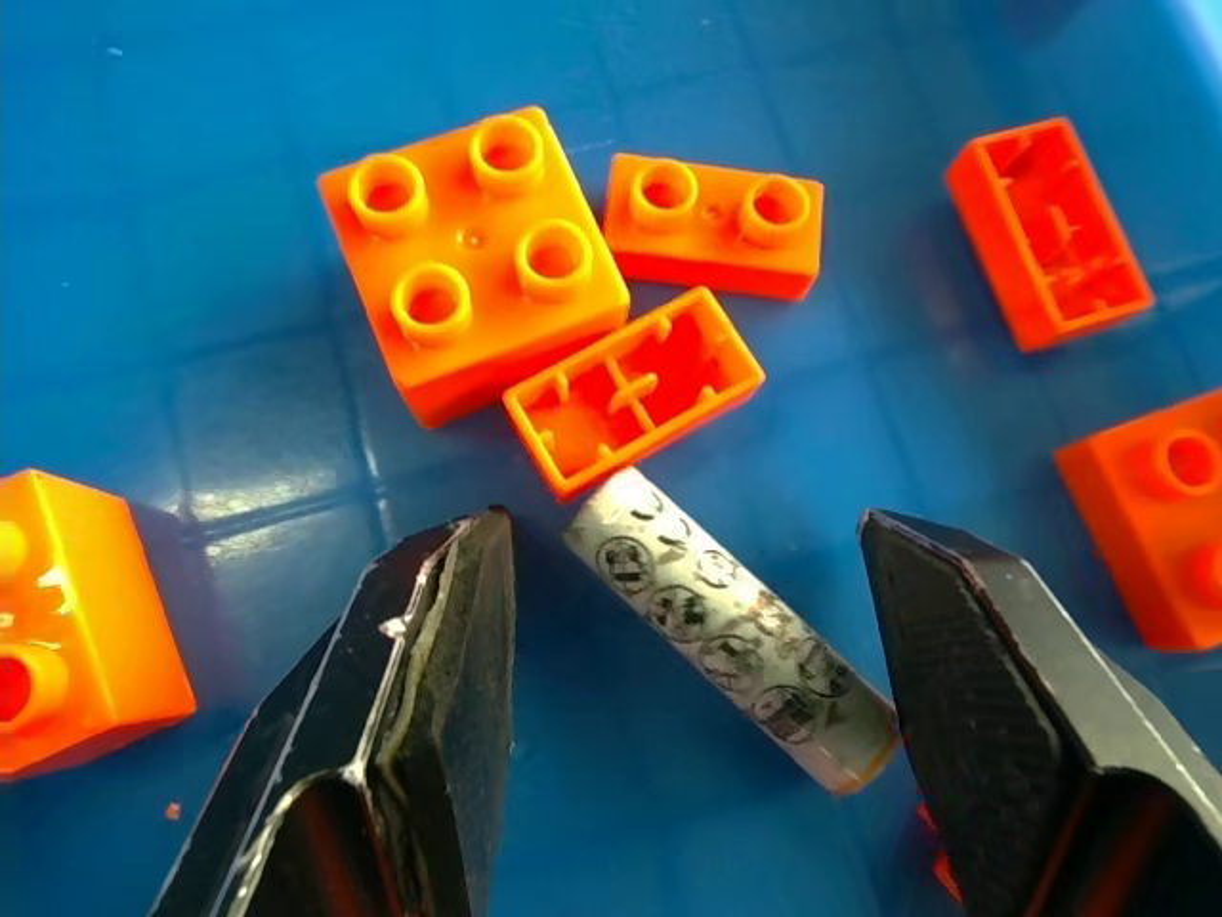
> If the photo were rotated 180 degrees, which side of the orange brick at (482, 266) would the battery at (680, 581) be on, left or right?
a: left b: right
a
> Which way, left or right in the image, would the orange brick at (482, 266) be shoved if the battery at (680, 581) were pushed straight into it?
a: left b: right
a
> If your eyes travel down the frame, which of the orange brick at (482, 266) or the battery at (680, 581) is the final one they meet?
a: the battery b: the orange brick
a
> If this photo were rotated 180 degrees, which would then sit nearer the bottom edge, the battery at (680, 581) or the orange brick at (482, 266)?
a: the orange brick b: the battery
a
